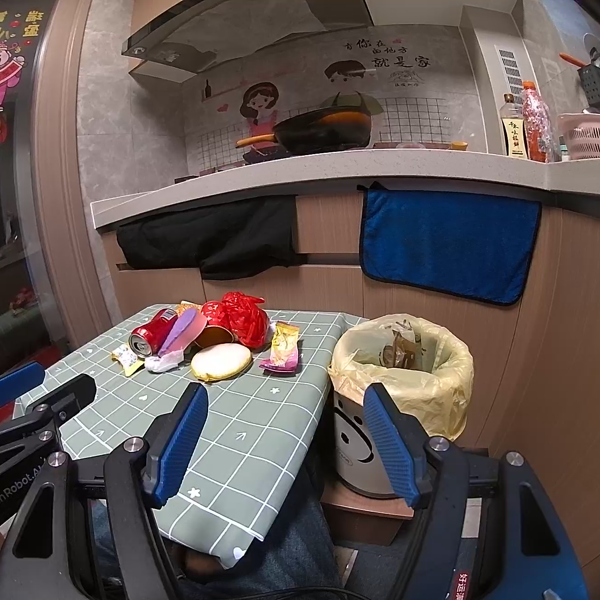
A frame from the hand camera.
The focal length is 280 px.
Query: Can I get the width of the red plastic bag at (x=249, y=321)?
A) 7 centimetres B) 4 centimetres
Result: A) 7 centimetres
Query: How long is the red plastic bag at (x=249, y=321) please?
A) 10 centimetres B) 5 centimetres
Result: A) 10 centimetres
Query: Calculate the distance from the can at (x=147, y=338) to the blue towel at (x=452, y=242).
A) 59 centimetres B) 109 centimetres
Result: A) 59 centimetres
